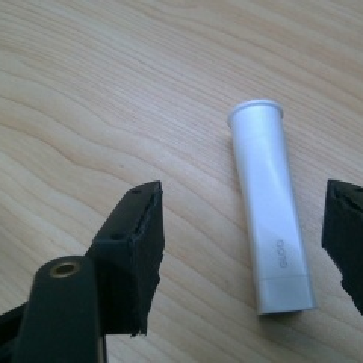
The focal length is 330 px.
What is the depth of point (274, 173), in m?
0.135
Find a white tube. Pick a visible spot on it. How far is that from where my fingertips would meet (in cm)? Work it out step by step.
Where the fingertips would meet: pixel (241, 200), depth ≈ 11.2 cm
White tube: pixel (271, 208), depth ≈ 13.0 cm
Forward = object depth - fingertip depth = 13.0 - 11.2 = 1.8 cm
Right of the fingertips ≈ 1.3 cm
Down from the fingertips ≈ 0.4 cm
Distance = √(forward² + right² + down²) = √(1.8² + 1.3² + 0.4²) = 2.3 cm
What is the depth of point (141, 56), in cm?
19.3
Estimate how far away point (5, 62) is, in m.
0.192
